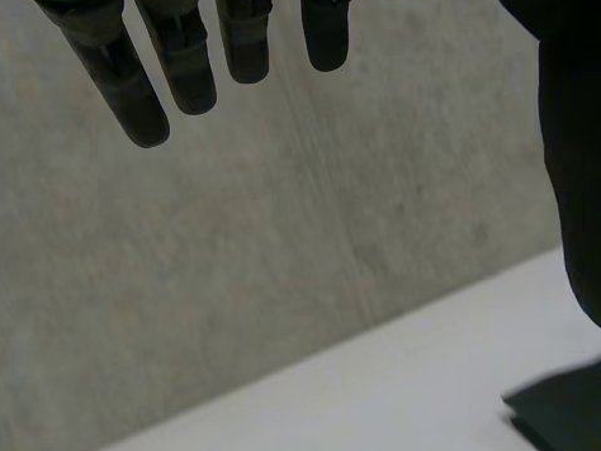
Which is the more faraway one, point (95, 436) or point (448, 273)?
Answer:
point (448, 273)
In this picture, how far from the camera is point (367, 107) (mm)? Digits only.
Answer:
707
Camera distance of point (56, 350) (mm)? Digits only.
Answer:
630
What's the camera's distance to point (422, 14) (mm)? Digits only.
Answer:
721
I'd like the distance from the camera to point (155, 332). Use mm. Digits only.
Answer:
654
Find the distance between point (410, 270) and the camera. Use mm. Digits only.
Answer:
727
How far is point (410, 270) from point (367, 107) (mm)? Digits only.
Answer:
244
